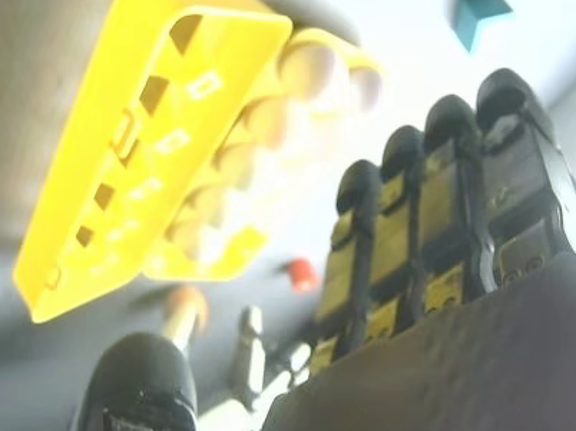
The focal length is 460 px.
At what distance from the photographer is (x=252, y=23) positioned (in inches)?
9.59

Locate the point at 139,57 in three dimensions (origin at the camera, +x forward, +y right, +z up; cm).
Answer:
(20.7, -5.9, 6.3)

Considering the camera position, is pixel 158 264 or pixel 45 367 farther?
pixel 45 367

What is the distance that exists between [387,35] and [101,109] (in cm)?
18.7

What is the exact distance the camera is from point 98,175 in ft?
0.81

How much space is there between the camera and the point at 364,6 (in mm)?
291

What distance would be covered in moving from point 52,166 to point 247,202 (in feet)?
0.36

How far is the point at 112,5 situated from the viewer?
238mm

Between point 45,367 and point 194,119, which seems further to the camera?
point 45,367

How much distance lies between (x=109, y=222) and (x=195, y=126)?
8.6 centimetres

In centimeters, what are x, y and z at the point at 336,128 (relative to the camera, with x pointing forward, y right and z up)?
(31.1, 3.2, 5.7)

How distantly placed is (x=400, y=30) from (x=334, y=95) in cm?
9.0

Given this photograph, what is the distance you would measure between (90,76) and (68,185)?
61mm

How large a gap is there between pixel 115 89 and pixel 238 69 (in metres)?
0.07

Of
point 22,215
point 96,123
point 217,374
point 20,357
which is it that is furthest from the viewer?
point 217,374

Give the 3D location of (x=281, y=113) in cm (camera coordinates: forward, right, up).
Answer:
(27.8, -0.3, 5.8)

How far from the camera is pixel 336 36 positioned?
297 millimetres

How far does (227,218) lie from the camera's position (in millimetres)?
318

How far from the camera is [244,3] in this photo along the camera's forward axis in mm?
216

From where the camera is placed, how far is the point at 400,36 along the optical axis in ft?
1.06

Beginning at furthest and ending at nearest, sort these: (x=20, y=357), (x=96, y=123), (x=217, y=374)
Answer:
(x=217, y=374) > (x=20, y=357) > (x=96, y=123)

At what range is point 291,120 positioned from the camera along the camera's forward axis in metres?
0.28
